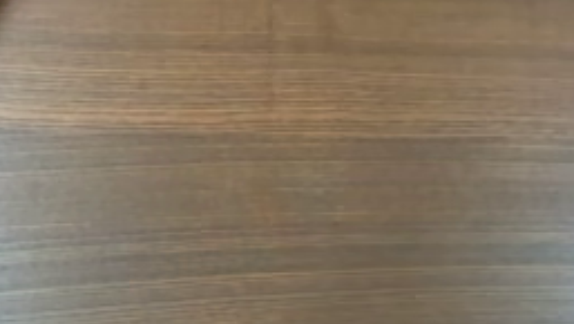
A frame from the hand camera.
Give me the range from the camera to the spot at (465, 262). 17.2 in
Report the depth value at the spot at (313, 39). 17.6 in
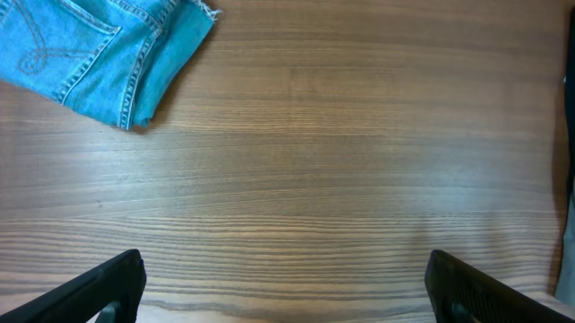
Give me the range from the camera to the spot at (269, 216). 16.2 in
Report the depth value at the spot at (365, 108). 17.7 in
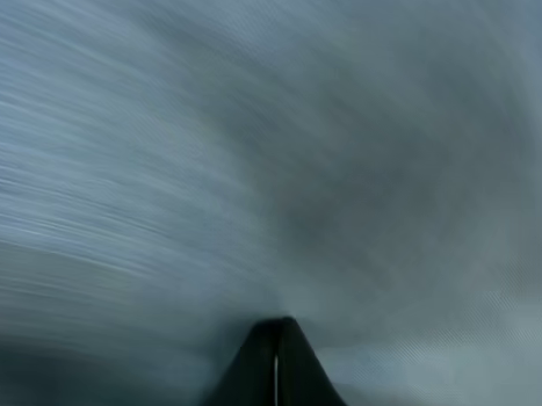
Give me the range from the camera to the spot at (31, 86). 2.7 in
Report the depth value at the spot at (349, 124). 3.3 in
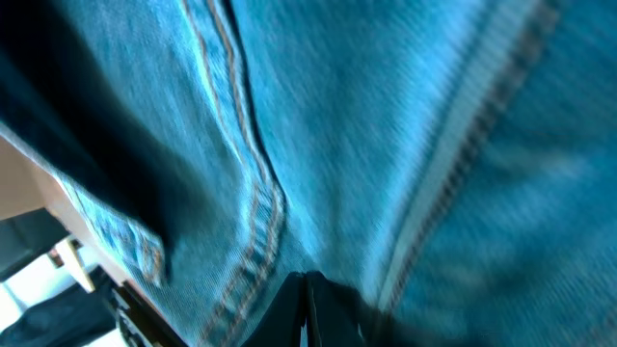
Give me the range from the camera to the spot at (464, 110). 2.9 in
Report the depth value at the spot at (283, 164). 4.3 in
